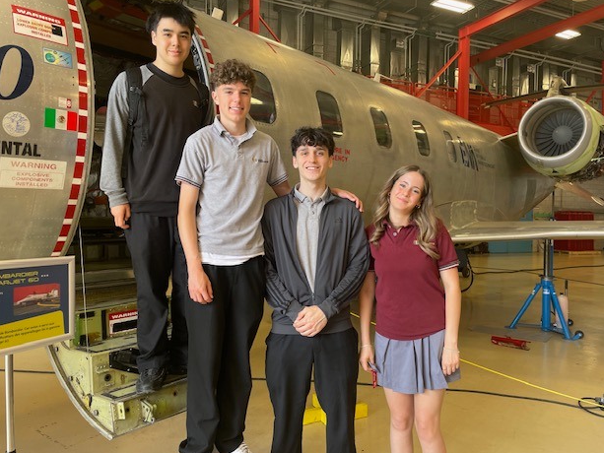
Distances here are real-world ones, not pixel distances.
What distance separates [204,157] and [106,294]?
6.39 ft

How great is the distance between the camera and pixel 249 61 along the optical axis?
4963 millimetres

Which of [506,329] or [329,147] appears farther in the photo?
[506,329]

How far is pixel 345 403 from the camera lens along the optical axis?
2820 mm

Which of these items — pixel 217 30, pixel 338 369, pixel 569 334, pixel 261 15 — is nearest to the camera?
pixel 338 369

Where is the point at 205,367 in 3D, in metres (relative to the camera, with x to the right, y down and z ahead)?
(-0.55, 0.81, 2.86)

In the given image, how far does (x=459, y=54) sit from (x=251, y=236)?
1670 cm

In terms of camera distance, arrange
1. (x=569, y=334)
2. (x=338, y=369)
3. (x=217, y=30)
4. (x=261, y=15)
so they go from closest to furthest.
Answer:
(x=338, y=369), (x=217, y=30), (x=569, y=334), (x=261, y=15)

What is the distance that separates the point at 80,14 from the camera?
3245 millimetres

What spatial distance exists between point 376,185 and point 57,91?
4.22m

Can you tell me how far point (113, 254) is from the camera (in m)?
5.53

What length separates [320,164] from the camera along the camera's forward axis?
2.85m

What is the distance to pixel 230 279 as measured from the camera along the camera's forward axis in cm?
288

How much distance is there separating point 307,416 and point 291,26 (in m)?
17.0

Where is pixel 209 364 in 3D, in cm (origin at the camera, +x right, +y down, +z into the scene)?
(-53, 79, 285)

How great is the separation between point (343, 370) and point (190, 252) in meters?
1.09

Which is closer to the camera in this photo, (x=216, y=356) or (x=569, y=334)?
(x=216, y=356)

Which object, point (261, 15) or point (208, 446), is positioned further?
point (261, 15)

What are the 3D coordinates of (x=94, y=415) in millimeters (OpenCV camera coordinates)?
(-1374, 1246, 3283)

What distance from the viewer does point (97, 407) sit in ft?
10.7

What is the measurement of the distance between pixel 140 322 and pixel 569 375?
5.28 m

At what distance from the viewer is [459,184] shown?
897cm

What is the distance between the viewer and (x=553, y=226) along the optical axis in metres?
7.34
